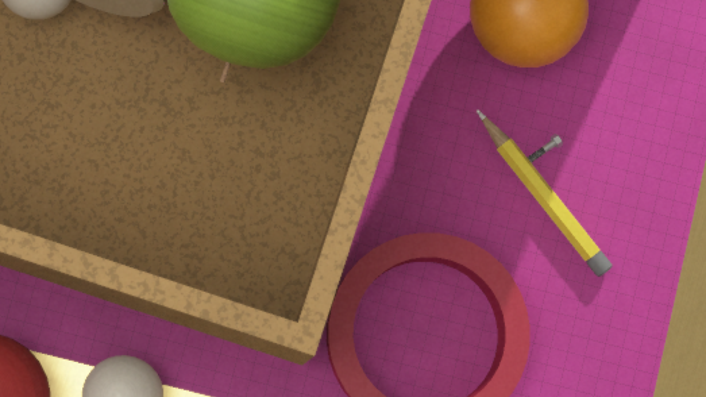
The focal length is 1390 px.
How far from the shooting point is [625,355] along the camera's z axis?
0.72 metres

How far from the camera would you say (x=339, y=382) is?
69.7 centimetres

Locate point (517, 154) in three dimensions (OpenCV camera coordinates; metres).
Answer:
(0.085, -0.023, 0.717)

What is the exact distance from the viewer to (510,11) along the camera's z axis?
0.68 meters

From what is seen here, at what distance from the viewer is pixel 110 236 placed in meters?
0.70

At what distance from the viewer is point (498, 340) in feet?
2.32

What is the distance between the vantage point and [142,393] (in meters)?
0.66

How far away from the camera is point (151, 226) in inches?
27.80

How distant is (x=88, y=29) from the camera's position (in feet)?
2.36

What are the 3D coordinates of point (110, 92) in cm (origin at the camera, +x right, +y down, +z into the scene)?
(-12.5, -5.5, 71.4)

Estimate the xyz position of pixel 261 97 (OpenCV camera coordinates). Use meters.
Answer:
(-0.048, -0.052, 0.719)

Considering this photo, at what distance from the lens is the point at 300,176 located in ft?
2.35
